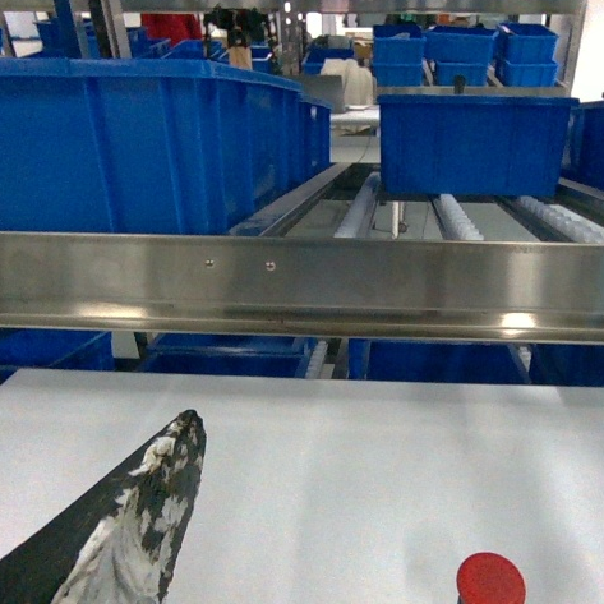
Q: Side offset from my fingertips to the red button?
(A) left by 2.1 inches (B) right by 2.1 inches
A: (B)
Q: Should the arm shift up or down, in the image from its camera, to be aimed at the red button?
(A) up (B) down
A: (B)
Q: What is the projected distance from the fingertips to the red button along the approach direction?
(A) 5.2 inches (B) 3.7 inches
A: (B)
